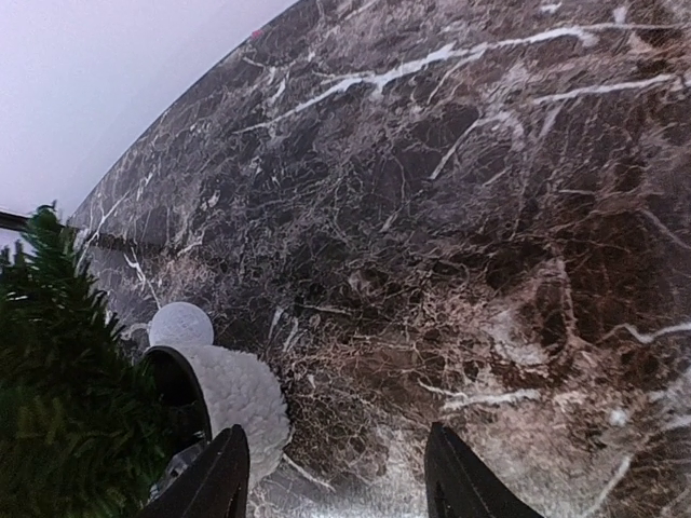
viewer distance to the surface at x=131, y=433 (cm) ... 15
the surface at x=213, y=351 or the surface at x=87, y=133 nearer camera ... surface at x=213, y=351
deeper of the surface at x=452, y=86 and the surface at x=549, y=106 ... surface at x=452, y=86
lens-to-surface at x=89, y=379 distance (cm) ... 15
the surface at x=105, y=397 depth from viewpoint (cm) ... 15
